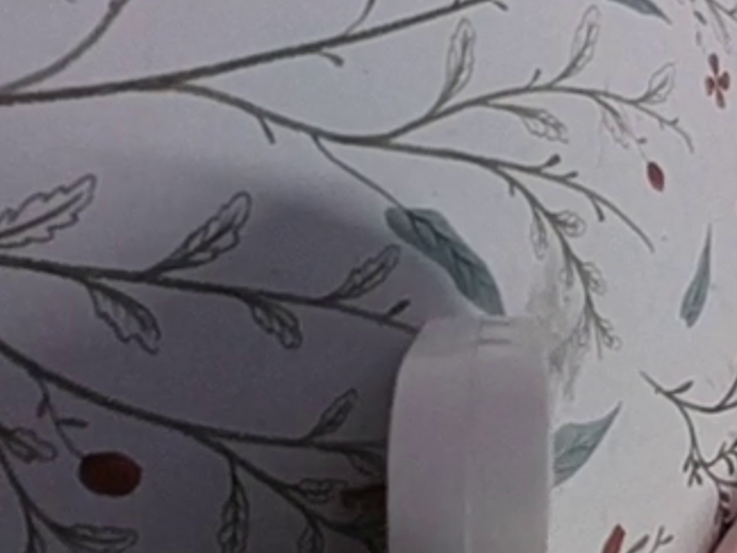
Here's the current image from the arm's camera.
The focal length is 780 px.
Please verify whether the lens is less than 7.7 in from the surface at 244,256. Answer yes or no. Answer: yes
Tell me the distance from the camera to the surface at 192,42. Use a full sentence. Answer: The camera is separated from the surface at 192,42 by 3.7 in.
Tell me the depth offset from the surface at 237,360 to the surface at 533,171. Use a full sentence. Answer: Along the optical axis, the surface at 533,171 lies beyond the surface at 237,360 by 1.4 in.
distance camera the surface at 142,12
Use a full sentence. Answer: In camera coordinates, the surface at 142,12 has a depth of 3.6 in.
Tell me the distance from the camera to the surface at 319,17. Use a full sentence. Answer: Relative to the camera, the surface at 319,17 sits at a depth of 4.2 in.
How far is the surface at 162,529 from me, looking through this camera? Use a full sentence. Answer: Relative to the camera, the surface at 162,529 sits at a depth of 3.8 in.
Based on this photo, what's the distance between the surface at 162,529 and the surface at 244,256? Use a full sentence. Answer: The direct distance between the surface at 162,529 and the surface at 244,256 works out to 1.5 in.
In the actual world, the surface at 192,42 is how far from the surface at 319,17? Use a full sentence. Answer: The surface at 192,42 and the surface at 319,17 sit about 0.8 in from each other.
